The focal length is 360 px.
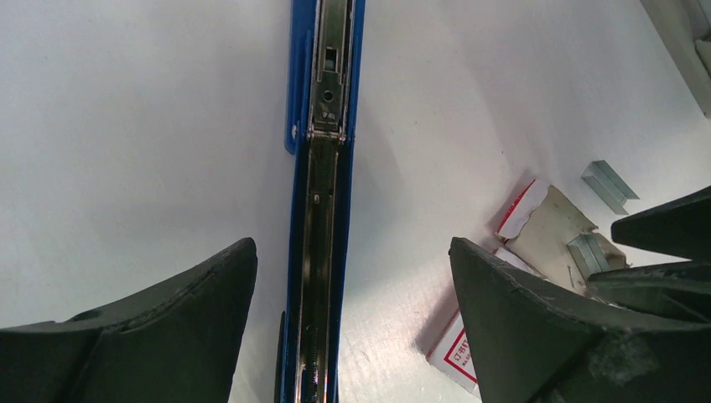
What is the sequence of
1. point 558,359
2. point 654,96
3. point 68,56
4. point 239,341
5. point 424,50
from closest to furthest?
1. point 558,359
2. point 239,341
3. point 68,56
4. point 424,50
5. point 654,96

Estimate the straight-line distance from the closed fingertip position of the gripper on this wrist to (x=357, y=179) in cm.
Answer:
4.0

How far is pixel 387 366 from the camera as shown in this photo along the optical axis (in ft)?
0.588

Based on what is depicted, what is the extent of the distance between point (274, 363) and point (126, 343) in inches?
4.43

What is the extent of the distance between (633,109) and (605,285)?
0.389ft

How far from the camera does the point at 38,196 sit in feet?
0.477

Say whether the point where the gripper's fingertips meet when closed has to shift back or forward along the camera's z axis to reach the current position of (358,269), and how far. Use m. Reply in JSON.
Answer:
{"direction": "forward", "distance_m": 0.027}

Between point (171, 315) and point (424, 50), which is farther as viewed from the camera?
point (424, 50)

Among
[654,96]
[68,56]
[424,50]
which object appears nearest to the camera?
[68,56]

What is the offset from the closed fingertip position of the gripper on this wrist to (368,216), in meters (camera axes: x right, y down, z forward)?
(0.007, -0.012, 0.028)

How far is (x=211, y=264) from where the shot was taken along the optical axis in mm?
111

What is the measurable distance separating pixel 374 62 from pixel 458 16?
0.054 metres

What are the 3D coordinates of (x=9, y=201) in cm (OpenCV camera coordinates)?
(-14.0, -0.1, 14.3)

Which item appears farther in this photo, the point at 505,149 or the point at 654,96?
the point at 654,96

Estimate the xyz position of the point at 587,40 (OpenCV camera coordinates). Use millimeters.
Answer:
(133, -95, 209)

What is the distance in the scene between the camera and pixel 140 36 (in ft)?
0.507

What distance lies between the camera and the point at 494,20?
194mm

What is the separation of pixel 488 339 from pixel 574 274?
0.408ft

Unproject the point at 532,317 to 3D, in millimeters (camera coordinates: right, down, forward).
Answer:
(39, 25, 80)

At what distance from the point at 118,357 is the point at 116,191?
0.369 ft

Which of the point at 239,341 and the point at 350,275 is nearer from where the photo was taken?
the point at 239,341

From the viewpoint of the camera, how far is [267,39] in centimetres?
16.7

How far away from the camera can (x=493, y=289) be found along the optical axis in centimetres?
10.3

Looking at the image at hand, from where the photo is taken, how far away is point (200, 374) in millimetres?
95

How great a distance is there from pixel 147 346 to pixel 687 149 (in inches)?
11.78

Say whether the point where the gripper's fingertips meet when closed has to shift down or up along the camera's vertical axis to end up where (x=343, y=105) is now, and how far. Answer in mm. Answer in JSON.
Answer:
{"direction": "up", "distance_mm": 59}

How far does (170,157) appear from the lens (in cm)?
15.7
